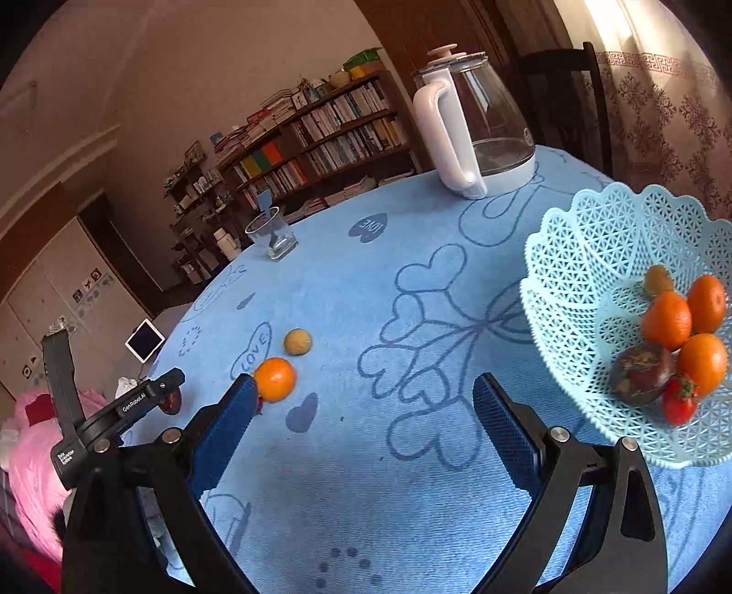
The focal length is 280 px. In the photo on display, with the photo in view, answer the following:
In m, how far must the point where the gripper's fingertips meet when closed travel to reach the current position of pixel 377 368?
0.089

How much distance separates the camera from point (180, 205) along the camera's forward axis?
2677 millimetres

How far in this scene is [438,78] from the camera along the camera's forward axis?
23.9cm

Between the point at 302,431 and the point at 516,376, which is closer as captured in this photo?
the point at 516,376

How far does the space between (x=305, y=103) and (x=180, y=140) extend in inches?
64.73

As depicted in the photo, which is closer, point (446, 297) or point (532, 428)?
point (532, 428)

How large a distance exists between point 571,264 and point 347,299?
217 millimetres

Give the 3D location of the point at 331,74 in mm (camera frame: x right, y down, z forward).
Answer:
(-208, -1504, 1425)

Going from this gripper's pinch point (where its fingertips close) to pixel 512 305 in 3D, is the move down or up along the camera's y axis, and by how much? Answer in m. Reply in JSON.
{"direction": "up", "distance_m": 0.032}

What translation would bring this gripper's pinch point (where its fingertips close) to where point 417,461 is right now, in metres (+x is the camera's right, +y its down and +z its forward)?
(0.032, 0.062, 0.018)

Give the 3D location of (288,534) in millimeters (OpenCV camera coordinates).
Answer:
(-51, 161, 137)

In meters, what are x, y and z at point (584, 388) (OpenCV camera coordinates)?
(0.117, 0.047, 0.109)

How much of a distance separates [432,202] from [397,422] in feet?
1.012

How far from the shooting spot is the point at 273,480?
176 mm

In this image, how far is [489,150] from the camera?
0.287 m

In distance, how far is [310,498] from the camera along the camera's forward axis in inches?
6.10

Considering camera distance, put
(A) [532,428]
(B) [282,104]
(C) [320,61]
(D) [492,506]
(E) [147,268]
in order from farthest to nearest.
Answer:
(E) [147,268], (B) [282,104], (C) [320,61], (D) [492,506], (A) [532,428]

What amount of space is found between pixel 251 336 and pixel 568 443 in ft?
1.113

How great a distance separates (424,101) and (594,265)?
22.1 cm

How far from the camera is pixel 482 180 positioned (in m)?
0.305

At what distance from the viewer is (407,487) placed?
0.450 ft

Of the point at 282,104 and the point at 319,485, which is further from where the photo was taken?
the point at 282,104

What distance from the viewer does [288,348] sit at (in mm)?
264

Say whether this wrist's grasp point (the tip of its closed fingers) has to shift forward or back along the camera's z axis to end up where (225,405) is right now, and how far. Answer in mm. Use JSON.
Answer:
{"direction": "back", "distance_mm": 44}

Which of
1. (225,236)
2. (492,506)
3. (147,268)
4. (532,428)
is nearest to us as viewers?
(532,428)

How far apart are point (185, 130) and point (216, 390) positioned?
2.970 metres

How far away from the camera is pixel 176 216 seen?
2.872 m
